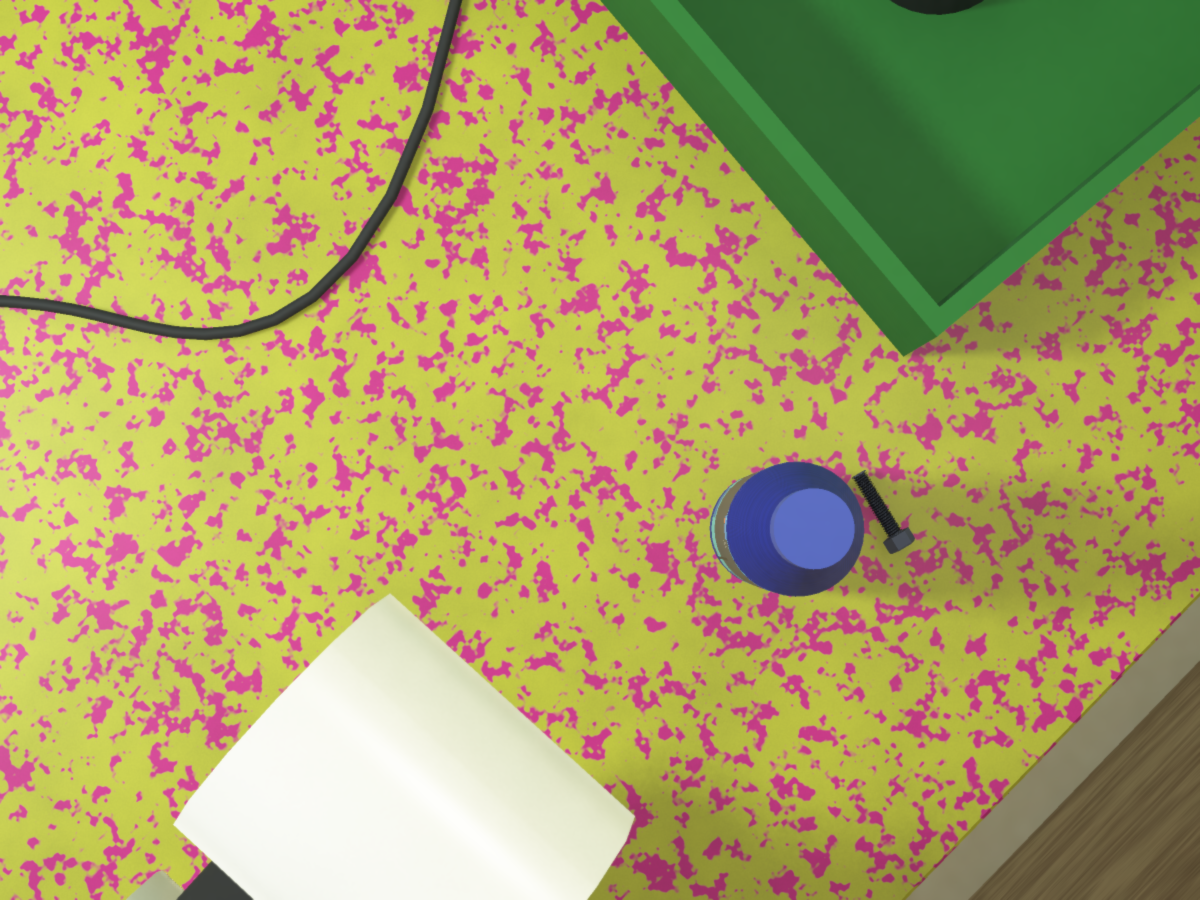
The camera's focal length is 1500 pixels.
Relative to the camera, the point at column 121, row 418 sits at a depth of 72.8 cm.
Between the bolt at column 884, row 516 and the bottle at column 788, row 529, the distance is 17.1 cm.
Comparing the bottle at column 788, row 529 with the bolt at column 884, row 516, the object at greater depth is the bolt.
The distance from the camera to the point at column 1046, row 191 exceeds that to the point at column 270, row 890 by 42.2 cm.
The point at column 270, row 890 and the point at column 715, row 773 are 43.4 cm apart.
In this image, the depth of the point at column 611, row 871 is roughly 71.5 cm.
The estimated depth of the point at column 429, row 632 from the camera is 33.0 cm.
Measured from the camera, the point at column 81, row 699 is 72.1 cm away.
